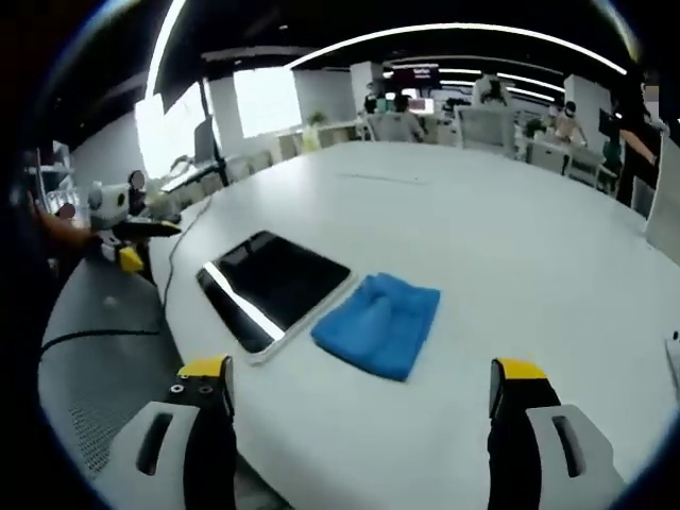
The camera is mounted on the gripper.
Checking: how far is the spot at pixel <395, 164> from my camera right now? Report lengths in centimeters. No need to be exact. 69 centimeters
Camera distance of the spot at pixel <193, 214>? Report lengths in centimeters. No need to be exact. 60 centimeters
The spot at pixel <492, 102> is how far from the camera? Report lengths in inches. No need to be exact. 57 inches
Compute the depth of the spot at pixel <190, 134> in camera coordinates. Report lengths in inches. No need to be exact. 112 inches
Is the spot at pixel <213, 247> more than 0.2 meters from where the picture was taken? yes
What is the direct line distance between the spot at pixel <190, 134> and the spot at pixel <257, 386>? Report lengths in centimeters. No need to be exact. 466 centimeters
